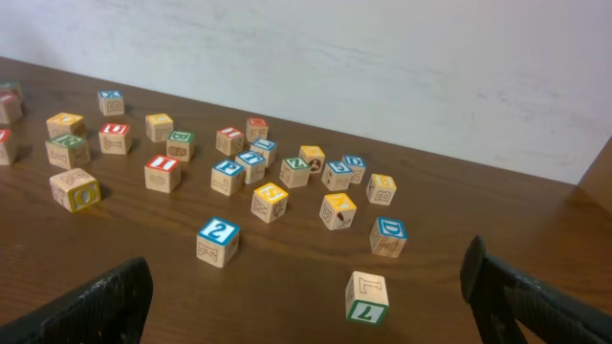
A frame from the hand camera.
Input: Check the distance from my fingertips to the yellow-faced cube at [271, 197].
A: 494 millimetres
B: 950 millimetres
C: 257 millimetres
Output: C
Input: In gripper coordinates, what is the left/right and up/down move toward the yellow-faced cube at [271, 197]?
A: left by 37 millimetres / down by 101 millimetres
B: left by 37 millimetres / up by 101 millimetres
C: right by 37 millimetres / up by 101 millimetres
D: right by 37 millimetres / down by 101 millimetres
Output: A
